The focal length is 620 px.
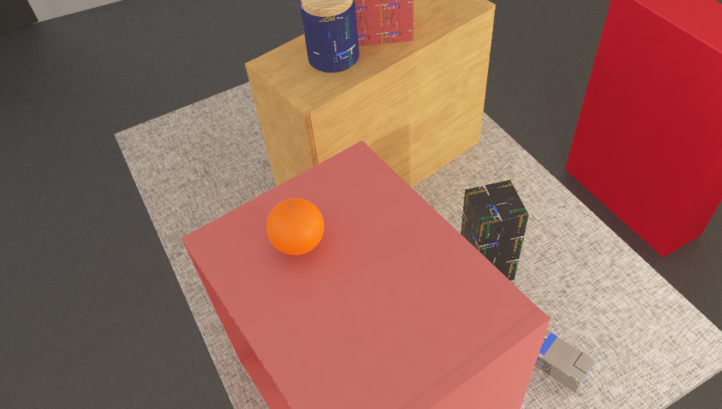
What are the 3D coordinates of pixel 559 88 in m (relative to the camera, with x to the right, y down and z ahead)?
(0.863, -0.505, 2.685)

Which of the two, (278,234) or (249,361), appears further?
(249,361)

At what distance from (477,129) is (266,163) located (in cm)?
43.7

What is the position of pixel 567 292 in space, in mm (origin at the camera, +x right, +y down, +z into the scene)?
(348, 149, 1043)

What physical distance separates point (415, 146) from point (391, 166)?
0.062 m

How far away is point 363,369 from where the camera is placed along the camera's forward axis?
2.059 feet

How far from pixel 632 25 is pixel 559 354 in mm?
1233

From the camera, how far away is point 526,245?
1110 mm

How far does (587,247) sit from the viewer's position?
109.9 cm

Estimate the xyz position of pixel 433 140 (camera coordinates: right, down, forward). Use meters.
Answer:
(0.137, -0.121, 1.168)

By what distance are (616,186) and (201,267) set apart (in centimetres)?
178.9

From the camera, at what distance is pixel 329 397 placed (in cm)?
61.1

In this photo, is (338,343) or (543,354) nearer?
(338,343)

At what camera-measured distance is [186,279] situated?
43.75 inches

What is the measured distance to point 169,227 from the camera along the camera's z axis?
119.2 centimetres

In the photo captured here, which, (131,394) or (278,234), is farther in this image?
(131,394)

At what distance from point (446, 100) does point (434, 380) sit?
62.4 cm

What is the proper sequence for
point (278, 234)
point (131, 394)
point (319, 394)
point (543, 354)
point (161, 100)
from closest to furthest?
point (319, 394), point (278, 234), point (543, 354), point (131, 394), point (161, 100)

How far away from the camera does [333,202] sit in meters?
0.774

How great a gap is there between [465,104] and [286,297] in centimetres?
62.6

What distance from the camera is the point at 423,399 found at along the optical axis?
1.979 feet

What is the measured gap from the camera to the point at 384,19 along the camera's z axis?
3.161 ft

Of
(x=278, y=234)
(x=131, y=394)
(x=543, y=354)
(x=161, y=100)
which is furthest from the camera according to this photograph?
(x=161, y=100)
